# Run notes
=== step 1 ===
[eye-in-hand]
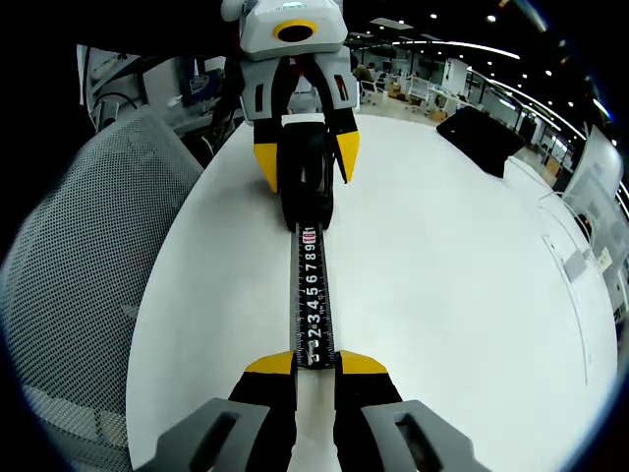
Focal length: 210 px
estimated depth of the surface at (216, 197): 23 centimeters
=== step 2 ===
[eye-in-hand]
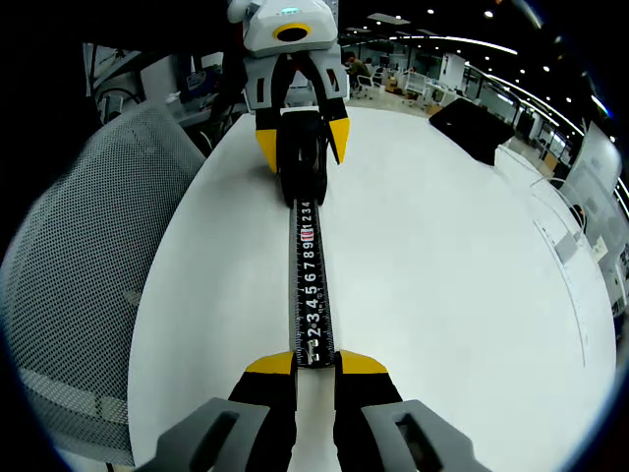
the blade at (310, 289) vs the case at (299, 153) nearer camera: the blade
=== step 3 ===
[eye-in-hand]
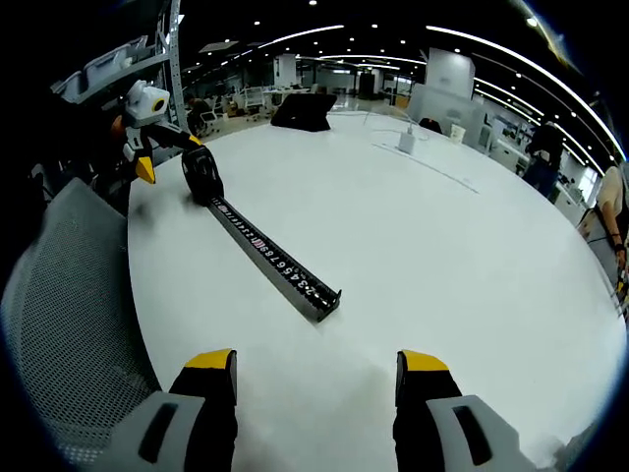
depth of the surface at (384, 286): 18 centimeters
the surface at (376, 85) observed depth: 407 centimeters
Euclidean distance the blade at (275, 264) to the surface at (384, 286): 10 centimeters
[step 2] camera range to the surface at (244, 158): 28 centimeters
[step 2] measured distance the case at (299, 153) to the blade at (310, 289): 12 centimeters
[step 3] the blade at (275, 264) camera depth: 19 centimeters
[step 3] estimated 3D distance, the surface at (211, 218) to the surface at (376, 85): 598 centimeters
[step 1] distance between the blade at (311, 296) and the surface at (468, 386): 14 centimeters
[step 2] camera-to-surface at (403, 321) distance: 14 centimeters
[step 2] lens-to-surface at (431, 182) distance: 25 centimeters
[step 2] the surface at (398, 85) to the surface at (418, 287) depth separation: 258 centimeters
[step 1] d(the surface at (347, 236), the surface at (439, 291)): 10 centimeters
